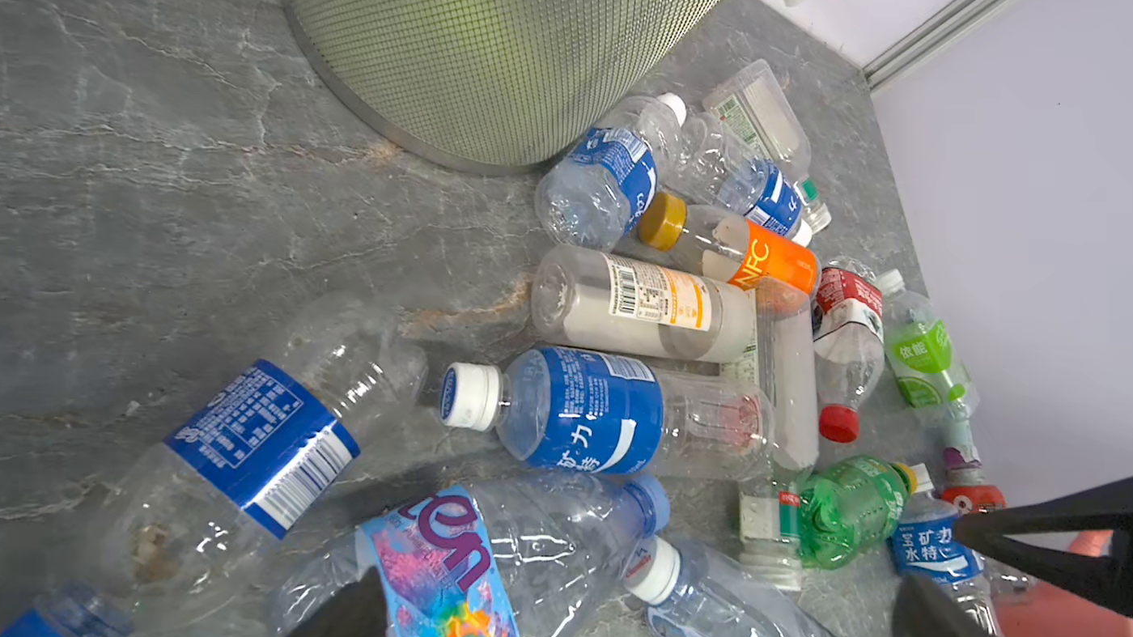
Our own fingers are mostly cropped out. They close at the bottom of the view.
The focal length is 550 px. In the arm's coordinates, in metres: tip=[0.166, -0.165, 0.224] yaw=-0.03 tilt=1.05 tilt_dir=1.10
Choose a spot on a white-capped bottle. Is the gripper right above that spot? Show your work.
White-capped bottle: pixel (579, 409)
Where the gripper would land: (332, 593)
Gap right in the picture ≈ 0.088 m
Gap up in the picture ≈ 0.080 m
Picture right, in the arm's axes = (cos(yaw), sin(yaw)) = (cos(-0.03), sin(-0.03)) = (1.000, -0.030)
Picture up, in the arm's axes = (-sin(yaw), cos(yaw)) = (0.030, 1.000)
Move = gap right × picture right + gap up × picture up = 0.088 × (1.000, -0.030) + 0.080 × (0.030, 1.000) = (0.090, 0.077) m
New position = tip + move = (0.166, -0.165) + (0.090, 0.077) = (0.256, -0.088) m
Length of the move = √(0.090² + 0.077²) = 0.118 m
Lined up (within 0.02 m)? 0.118 ≥ 0.02, so no
